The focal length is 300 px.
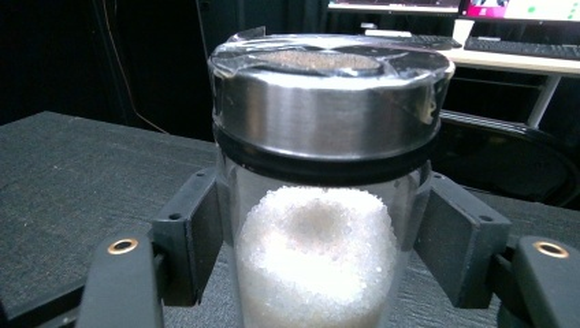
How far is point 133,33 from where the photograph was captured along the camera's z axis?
44.10 inches

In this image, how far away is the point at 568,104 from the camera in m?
1.480

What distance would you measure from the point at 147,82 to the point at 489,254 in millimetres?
1372

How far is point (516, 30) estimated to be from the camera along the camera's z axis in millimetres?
1463

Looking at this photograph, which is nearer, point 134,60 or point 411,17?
point 134,60

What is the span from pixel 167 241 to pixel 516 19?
1.913 m

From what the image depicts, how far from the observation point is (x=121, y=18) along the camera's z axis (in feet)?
3.566

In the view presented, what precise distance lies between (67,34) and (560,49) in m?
2.001

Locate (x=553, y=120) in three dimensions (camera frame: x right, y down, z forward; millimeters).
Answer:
(1375, -223, 1539)

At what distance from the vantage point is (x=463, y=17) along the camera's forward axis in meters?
1.525

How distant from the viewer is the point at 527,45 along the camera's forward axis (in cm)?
139.6

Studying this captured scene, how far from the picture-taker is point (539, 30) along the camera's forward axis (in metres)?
1.423

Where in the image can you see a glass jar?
[322, 226]

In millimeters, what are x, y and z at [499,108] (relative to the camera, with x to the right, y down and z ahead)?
(1167, -306, 1636)

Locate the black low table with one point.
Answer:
(75,178)

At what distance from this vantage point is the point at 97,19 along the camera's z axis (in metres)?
1.034

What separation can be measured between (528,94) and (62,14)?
2080 mm
